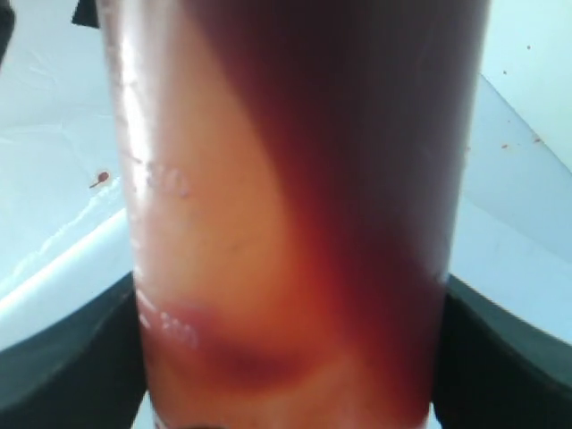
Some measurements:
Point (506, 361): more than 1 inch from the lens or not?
Yes

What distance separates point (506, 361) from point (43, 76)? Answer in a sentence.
They're about 22.1 inches apart.

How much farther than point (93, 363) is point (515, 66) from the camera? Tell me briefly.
Looks like 12.6 inches.

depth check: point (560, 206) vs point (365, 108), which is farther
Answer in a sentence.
Point (560, 206) is further away.

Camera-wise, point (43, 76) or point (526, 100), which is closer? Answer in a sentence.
That would be point (526, 100).

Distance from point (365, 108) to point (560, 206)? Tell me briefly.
About 16.5 inches, straight-line.

